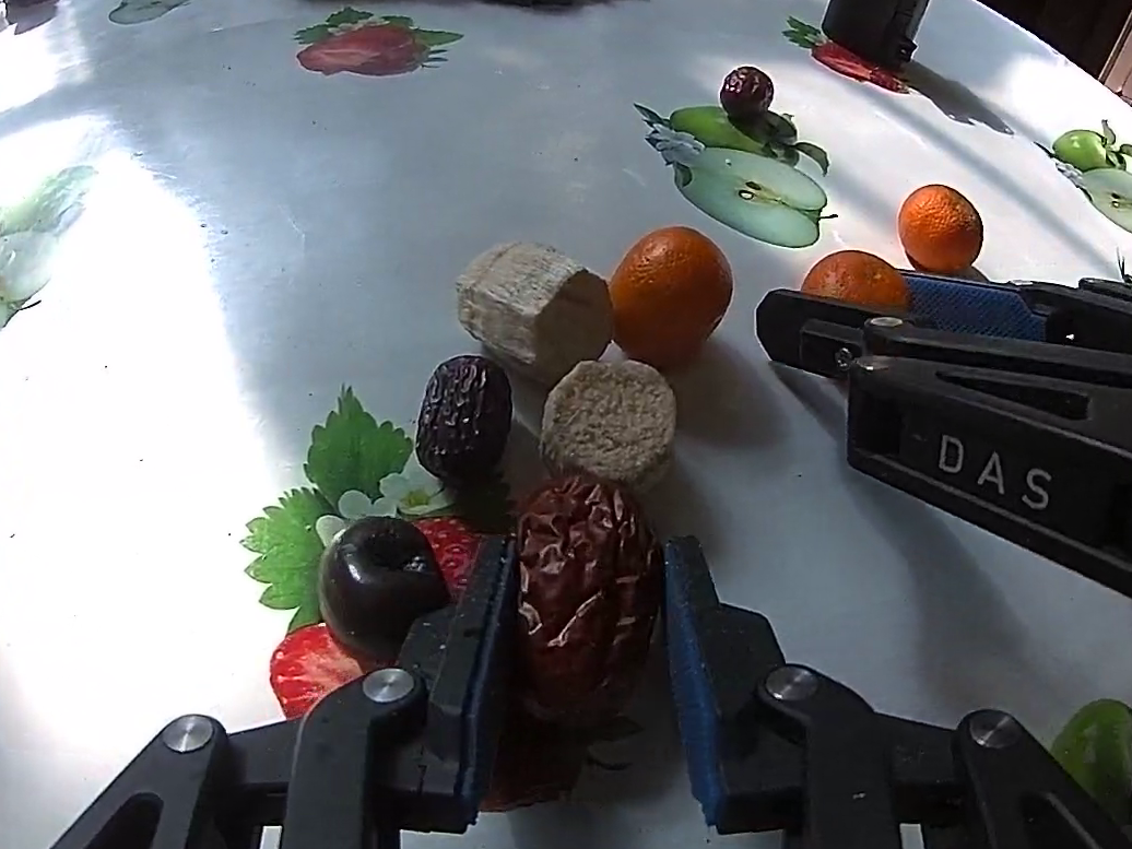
**For a person standing where the camera is and facing the same way, which hand, left or right, is farther from the dark plum?**
right

**If the picture were mirrored horizontally, on which side of the orange seen at (670, 294) would the dark plum show up, left or right?**
right

**A hand sweeping in sideways from the right side of the frame would come level with which one first, the darker date seen at (464, 414) or the orange seen at (670, 294)?**
the orange

**Scanning upward from the bottom edge of the image, which of the big wrinkled red date seen at (587, 597) or the orange seen at (670, 294) do you hit last?**
the orange

